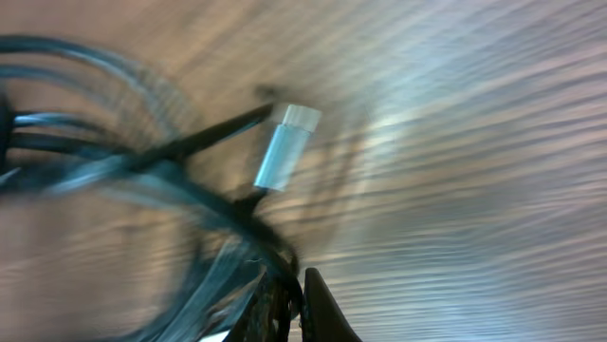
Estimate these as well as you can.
(1) Estimate the real-world distance between the surface at (498, 38) and the surface at (235, 104). Report lengths in centimeters.
Solution: 16cm.
(2) Which is farther from the spot the photo was taken from, the surface at (137, 267) or the surface at (533, 22)?
Solution: The surface at (137, 267).
(3) Does the surface at (498, 38) or the surface at (235, 104) sit farther from the camera?
Solution: The surface at (235, 104).
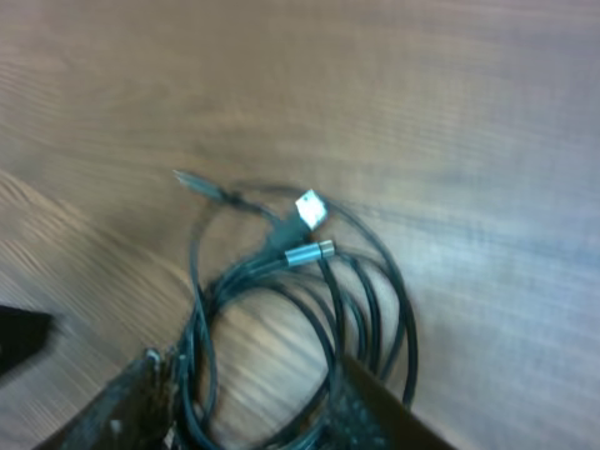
(4) Estimate the real-world distance between the surface at (420, 149) and the surface at (430, 266). Report lengths in centimeters.
Solution: 7cm.
(5) Does the surface at (429, 38) or the surface at (473, 309) sit farther from the camera?
Solution: The surface at (429, 38).
